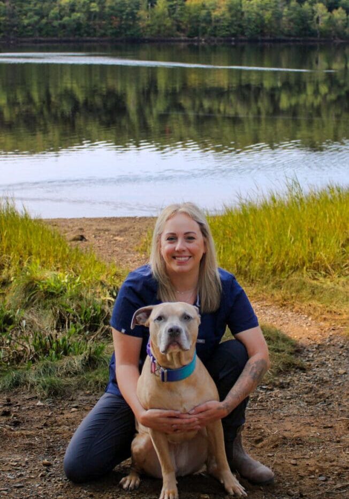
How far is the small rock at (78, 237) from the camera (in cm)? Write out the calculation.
Edges: (71, 238), (86, 238)
True span ≈ 18.4 cm
Span in the image = 86 − 71 = 15 px
Focal length ≈ 740 px
Distance from the camera = focal length × true span / span in the image = 740 × 18.4 / 15 = 907.7 cm
